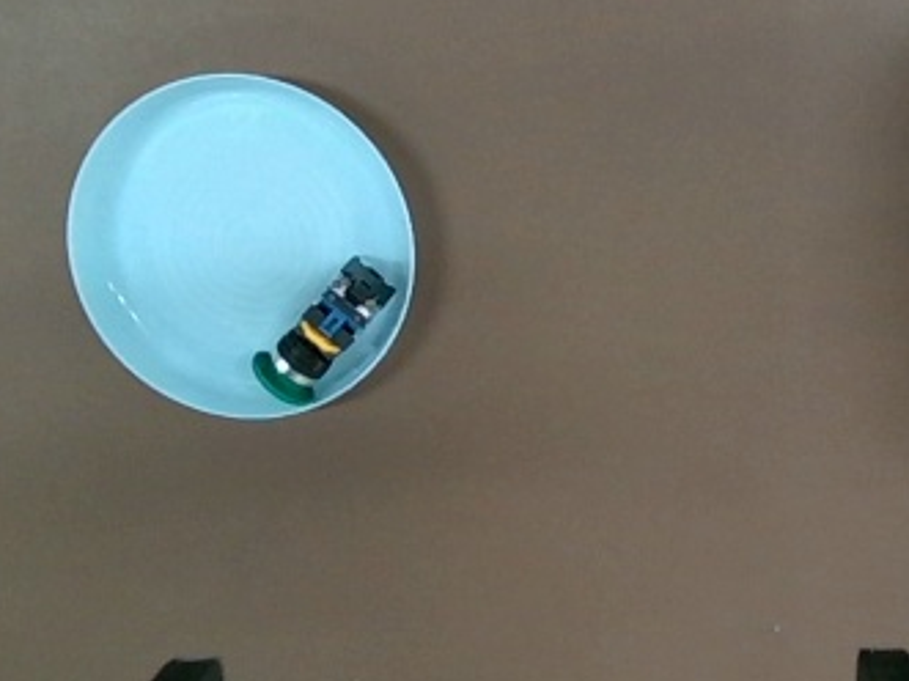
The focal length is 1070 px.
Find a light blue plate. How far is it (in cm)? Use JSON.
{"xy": [226, 196], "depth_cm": 56.6}
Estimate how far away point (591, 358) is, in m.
0.580
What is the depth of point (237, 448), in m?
0.598
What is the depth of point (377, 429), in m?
0.592
